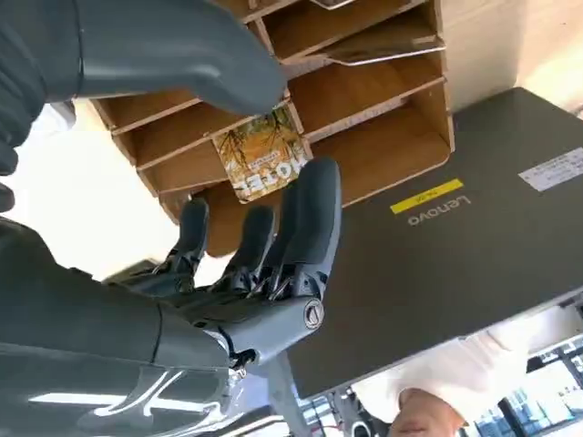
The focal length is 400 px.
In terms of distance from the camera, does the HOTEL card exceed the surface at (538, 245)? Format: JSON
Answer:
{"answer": false}
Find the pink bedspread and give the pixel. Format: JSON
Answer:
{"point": null}
